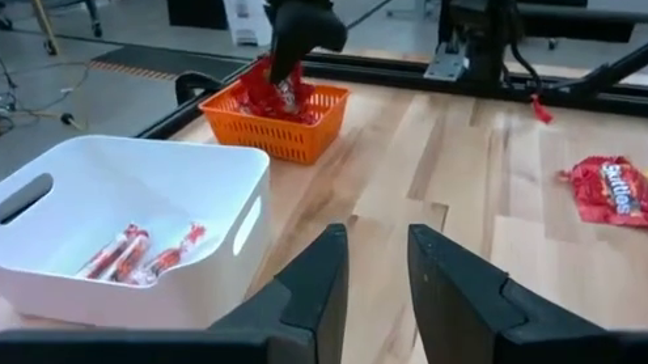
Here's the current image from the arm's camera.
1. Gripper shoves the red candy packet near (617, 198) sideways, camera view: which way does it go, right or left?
Right
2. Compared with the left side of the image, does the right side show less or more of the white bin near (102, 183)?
Less
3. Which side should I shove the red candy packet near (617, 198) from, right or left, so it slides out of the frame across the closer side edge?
Left
